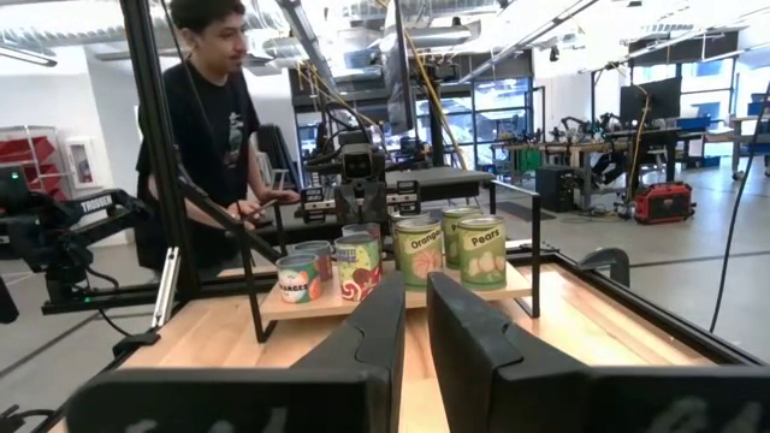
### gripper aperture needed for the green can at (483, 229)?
6.3 centimeters

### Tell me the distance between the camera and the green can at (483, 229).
54.7 centimeters

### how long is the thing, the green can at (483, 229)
10.6 centimeters

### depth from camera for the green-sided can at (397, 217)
60.5 centimeters

